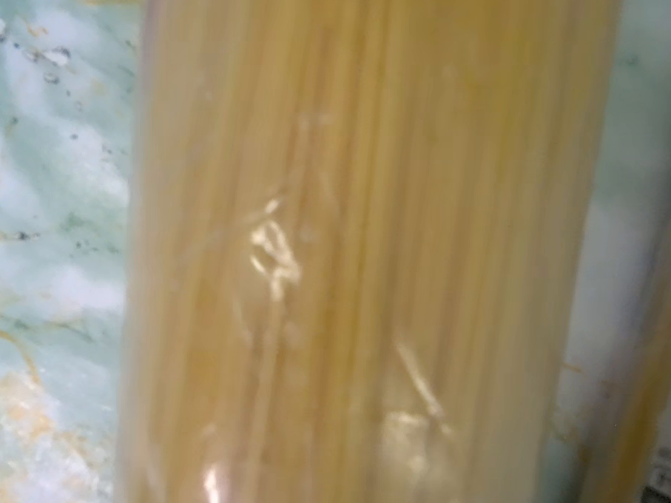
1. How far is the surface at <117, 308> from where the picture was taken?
9.7 cm.
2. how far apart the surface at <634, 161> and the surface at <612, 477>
5.7 cm.
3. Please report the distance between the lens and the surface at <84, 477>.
9.3 cm.
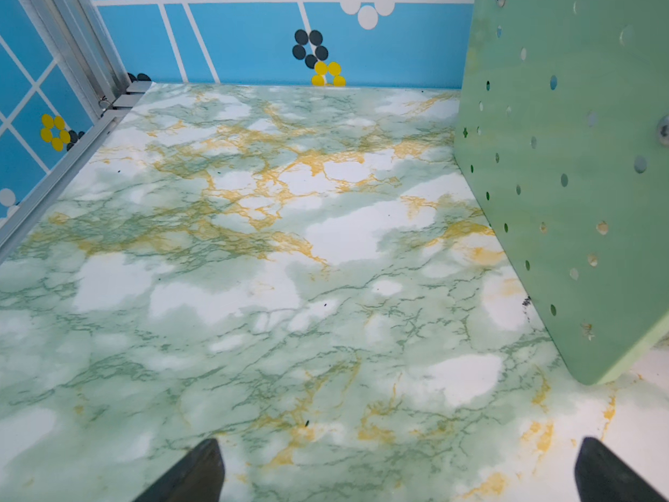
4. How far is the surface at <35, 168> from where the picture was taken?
38.5 cm.
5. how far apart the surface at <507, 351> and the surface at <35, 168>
43.6 cm.
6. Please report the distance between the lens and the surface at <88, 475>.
17.4 cm.
